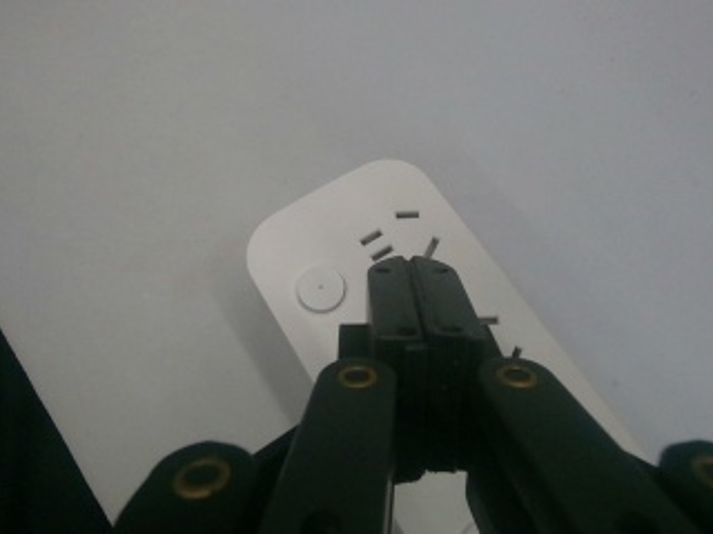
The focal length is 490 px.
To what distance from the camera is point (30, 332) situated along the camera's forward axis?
0.173 m

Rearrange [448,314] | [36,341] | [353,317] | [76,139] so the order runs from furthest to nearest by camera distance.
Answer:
[76,139] → [36,341] → [353,317] → [448,314]

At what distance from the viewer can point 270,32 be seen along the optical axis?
222 mm

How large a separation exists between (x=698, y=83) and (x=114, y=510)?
0.286 m

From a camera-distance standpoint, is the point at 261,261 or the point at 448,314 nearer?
the point at 448,314

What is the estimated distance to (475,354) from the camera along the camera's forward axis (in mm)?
77

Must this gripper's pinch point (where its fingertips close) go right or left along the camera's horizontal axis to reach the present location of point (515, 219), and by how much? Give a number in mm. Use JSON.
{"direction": "right", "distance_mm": 54}

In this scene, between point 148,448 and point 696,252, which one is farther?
point 696,252

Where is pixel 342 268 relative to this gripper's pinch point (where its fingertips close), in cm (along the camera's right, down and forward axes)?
(-1.3, -0.8, 3.9)

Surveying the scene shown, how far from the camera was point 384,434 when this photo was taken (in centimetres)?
6.0

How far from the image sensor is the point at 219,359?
0.171 metres

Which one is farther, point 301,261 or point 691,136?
point 691,136

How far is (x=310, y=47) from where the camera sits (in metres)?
0.219

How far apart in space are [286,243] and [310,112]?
8.0 cm

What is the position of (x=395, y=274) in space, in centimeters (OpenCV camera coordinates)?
(0.8, 0.2, 10.2)

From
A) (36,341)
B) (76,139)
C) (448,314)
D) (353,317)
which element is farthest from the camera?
(76,139)

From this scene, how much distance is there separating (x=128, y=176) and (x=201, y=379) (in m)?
0.089

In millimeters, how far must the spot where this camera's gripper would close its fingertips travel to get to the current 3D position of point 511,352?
51

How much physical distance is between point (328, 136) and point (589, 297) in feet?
0.396

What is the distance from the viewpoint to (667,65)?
217mm

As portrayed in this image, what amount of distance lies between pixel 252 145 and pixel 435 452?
0.157 meters

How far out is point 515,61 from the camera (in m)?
0.217

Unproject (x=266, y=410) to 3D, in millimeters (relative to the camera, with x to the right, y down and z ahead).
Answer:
(-31, 49, 166)

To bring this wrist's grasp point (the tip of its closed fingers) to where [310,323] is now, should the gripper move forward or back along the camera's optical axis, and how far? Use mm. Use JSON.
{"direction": "forward", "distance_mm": 33}

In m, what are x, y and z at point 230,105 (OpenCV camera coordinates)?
(-0.054, -0.070, 0.208)

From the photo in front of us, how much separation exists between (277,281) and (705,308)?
0.517ft

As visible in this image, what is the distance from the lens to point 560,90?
212 mm
